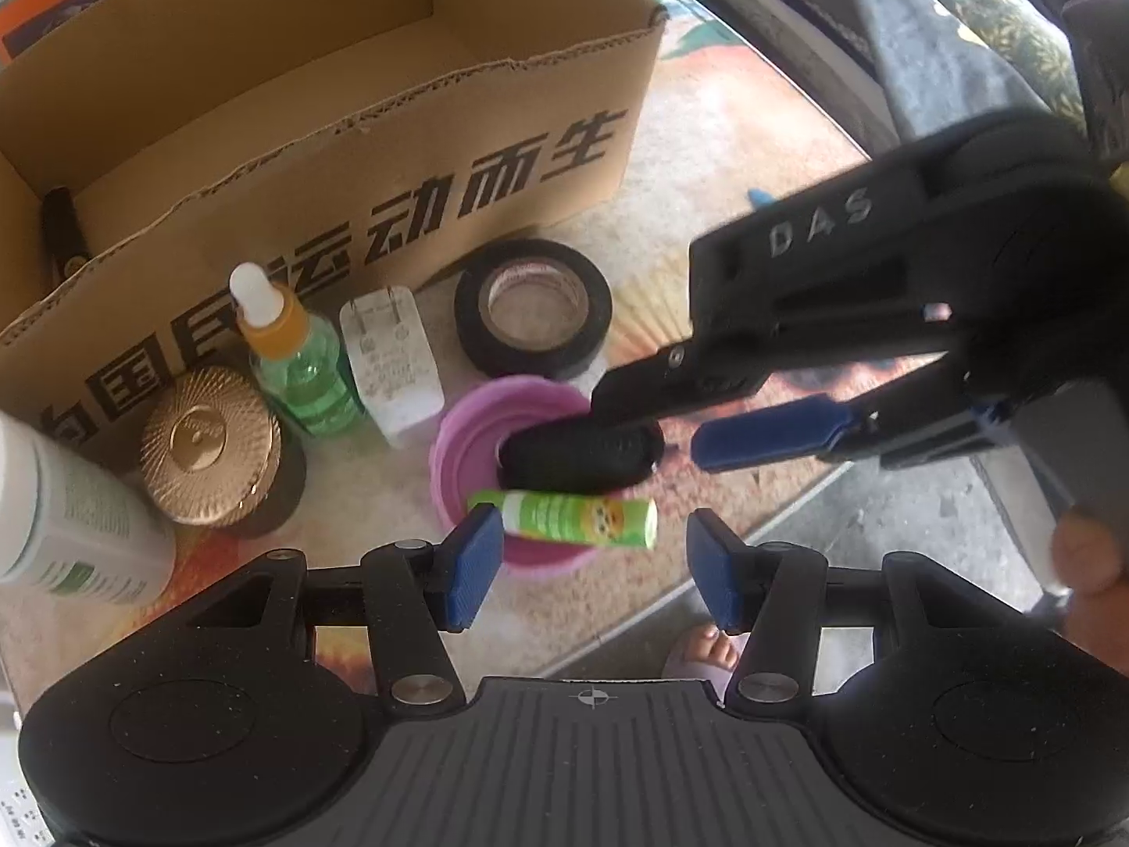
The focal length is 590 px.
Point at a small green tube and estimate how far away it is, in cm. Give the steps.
Pixel: (530, 514)
Edge pixels: (560, 542), (564, 494)
Apparent size = √((564 - 560)² + (542 - 494)²) = 48 px
Real size ≈ 1.6 cm
Depth = focal length × real size / apparent size = 590 × 1.6 / 48 = 19.7 cm
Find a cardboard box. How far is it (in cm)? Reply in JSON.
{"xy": [374, 83], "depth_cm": 29.4}
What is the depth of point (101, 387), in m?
0.144
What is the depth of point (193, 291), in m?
0.148
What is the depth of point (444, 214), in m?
0.206
